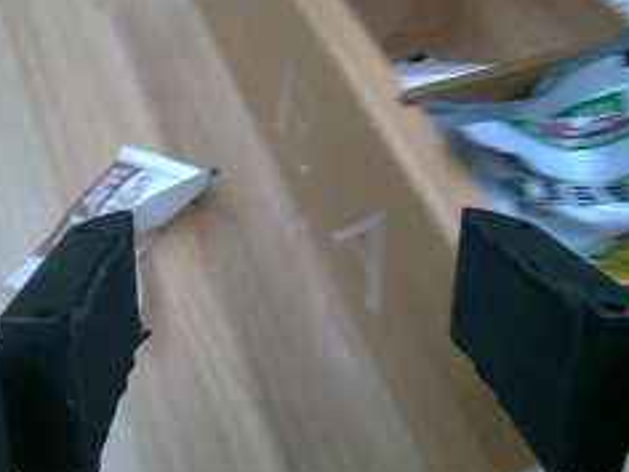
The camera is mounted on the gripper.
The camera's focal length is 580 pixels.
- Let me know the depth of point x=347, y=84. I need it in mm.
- Roughly 145 mm.
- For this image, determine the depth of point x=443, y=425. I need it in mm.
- Point x=443, y=425 sits about 156 mm away.
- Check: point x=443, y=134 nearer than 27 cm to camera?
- Yes.
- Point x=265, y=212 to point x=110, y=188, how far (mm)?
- Just about 55 mm.
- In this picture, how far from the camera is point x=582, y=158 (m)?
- Looks like 0.15 m.
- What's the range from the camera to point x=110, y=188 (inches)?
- I'd estimate 7 in.
